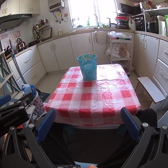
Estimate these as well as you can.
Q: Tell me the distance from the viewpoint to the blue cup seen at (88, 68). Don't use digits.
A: four hundred ninety-one millimetres
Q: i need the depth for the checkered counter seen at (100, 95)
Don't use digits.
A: four hundred twenty-one millimetres
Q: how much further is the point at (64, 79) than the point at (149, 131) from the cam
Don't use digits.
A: five hundred sixty-seven millimetres
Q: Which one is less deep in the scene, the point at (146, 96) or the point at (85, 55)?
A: the point at (85, 55)
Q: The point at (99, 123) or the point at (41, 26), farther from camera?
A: the point at (41, 26)
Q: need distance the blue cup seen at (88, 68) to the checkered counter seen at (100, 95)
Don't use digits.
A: one hundred eighty-five millimetres
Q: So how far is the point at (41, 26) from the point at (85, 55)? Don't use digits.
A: one thousand eight hundred twenty-four millimetres
